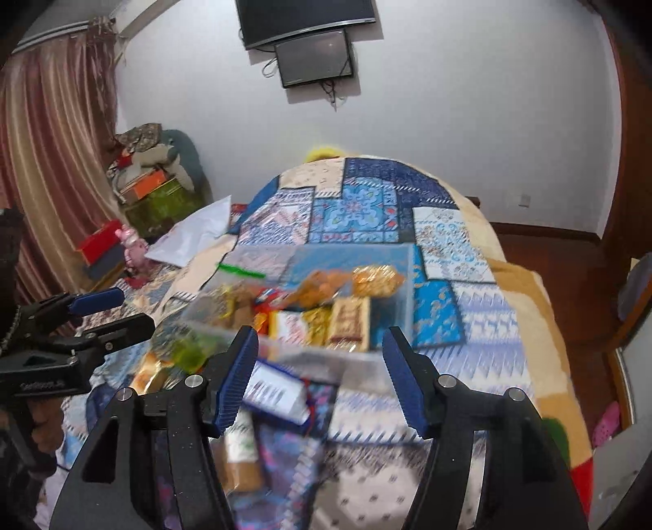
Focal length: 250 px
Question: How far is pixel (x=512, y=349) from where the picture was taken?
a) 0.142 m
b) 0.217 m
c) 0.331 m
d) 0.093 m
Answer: b

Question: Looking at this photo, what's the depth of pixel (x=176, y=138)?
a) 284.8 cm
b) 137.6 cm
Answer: b

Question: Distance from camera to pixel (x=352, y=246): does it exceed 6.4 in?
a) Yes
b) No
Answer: a

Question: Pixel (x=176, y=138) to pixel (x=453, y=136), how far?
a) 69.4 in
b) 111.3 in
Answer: a

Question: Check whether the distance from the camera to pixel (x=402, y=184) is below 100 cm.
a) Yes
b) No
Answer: a

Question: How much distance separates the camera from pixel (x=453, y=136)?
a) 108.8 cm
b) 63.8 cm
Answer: a

